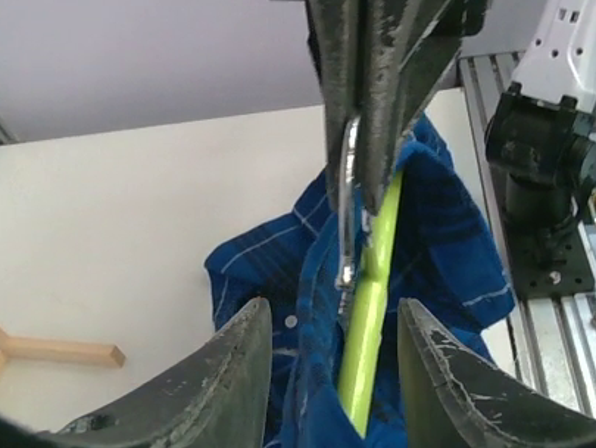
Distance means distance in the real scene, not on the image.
**How far off is pixel 177,258 from pixel 127,382?**
About 15.2 cm.

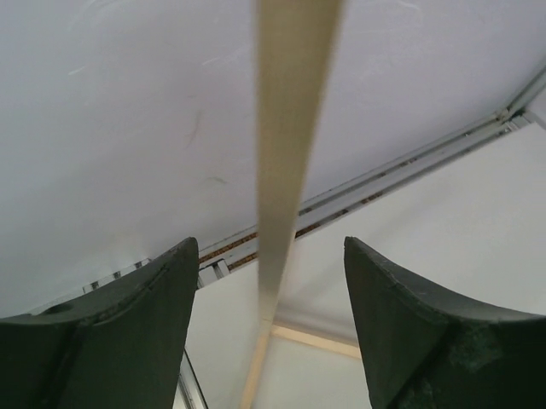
**How far off is pixel 350,19 from pixel 166,206?**
About 26.6 cm.

